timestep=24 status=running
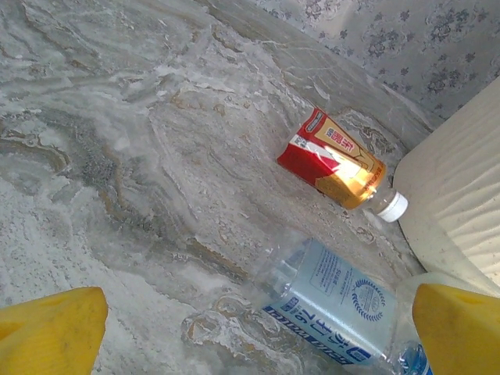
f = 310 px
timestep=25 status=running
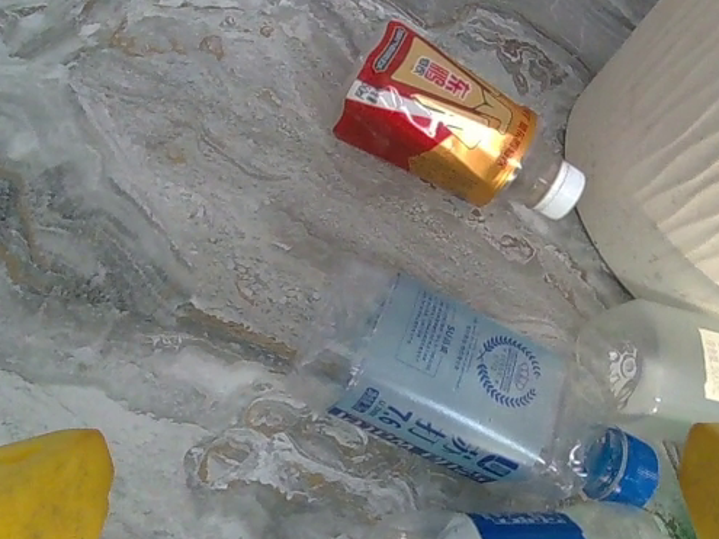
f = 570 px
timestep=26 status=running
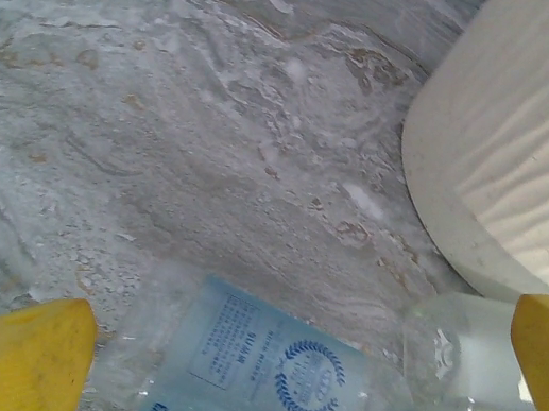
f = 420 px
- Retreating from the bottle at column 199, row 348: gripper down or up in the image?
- Up
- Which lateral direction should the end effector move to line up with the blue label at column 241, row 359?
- Left
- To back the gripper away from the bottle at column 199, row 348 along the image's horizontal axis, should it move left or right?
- Right
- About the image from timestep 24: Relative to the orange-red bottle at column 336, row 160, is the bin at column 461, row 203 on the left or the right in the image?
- Right
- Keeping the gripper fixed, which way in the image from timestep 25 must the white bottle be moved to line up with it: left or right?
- Left
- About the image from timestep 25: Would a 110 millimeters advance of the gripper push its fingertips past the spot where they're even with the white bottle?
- No
